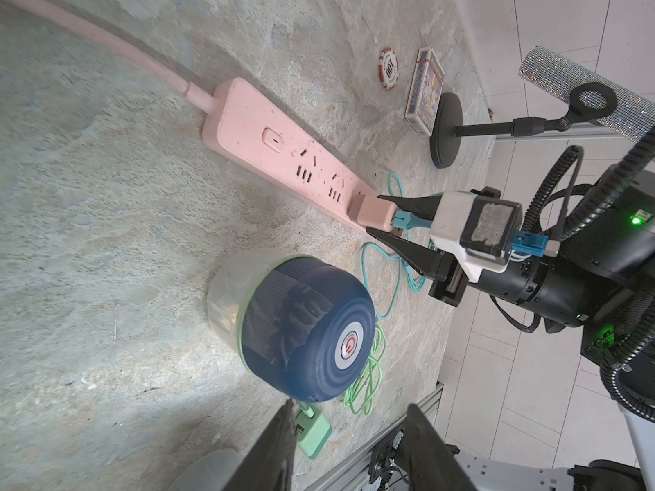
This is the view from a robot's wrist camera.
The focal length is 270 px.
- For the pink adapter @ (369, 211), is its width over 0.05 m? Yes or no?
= No
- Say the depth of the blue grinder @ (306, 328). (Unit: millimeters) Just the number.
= 148
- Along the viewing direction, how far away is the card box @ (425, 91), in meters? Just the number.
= 0.376
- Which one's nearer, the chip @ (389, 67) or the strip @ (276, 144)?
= strip
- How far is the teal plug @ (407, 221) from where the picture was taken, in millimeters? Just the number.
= 275
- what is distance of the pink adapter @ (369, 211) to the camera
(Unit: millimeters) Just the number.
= 278
